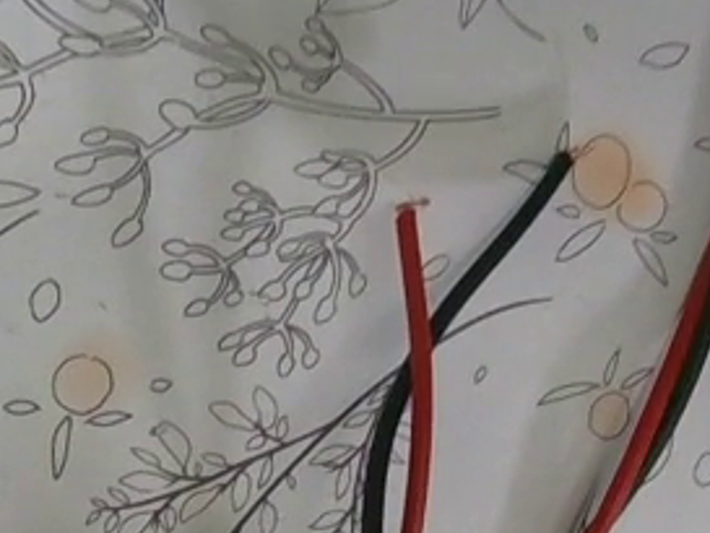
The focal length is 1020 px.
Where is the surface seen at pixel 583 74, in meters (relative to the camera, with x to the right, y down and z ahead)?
(0.039, -0.033, 0.176)

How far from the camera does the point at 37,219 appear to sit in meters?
0.15

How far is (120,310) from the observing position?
6.09 inches

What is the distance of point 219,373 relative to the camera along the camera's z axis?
0.16 meters

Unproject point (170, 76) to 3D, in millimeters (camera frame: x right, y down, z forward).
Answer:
(-29, -29, 157)

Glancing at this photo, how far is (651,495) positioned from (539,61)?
0.259ft

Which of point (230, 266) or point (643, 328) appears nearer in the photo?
point (230, 266)

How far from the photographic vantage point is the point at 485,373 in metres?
0.17

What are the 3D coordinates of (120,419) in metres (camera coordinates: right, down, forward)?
(-0.036, 0.024, 0.155)

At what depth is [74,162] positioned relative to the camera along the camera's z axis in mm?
153

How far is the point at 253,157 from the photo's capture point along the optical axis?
0.525 feet

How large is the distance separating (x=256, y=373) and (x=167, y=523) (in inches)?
1.06

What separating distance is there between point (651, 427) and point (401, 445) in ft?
0.14

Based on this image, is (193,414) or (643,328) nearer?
(193,414)

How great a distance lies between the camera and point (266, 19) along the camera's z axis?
0.16 metres

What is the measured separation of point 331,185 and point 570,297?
0.152 ft

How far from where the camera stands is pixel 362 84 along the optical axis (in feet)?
0.54

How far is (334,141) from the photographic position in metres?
0.16

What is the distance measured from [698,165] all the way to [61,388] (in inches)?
4.57

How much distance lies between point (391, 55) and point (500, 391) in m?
0.06
